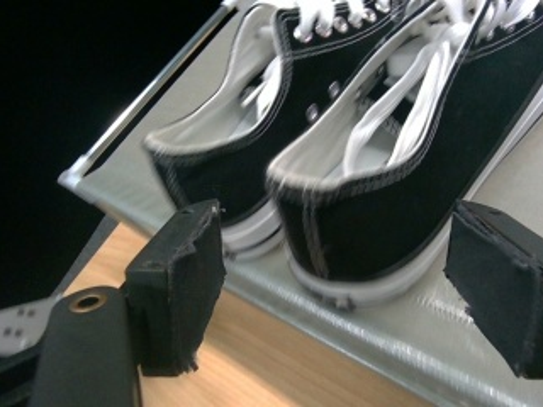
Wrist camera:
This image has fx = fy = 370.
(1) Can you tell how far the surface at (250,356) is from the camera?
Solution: Depth: 38.6 centimetres.
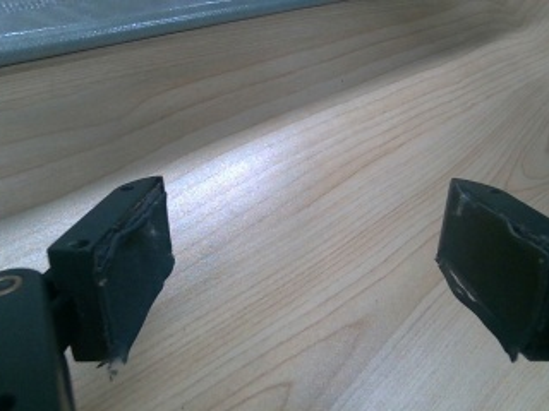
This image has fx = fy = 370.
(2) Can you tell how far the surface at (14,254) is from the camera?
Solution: Depth: 12.0 centimetres.
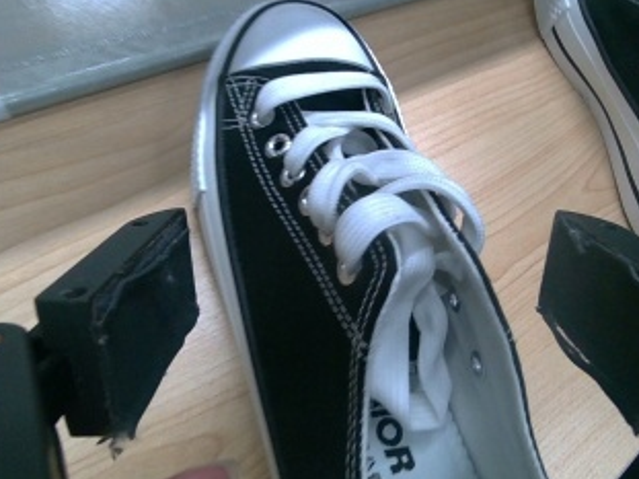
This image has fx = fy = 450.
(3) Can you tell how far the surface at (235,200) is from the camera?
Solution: Depth: 14.8 centimetres.
